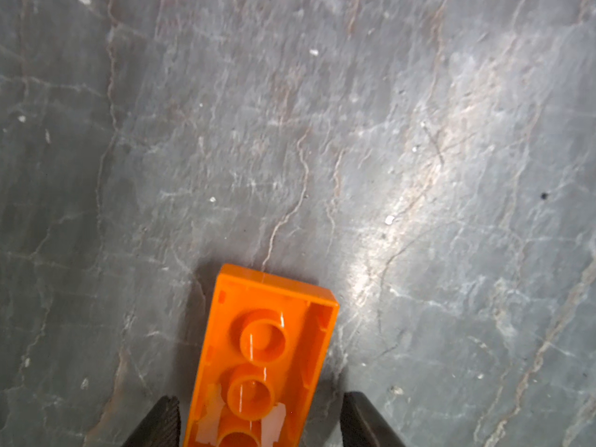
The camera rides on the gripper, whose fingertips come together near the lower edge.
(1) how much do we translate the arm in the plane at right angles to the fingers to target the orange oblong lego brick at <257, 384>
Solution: Left 0.1 cm, up 1.5 cm
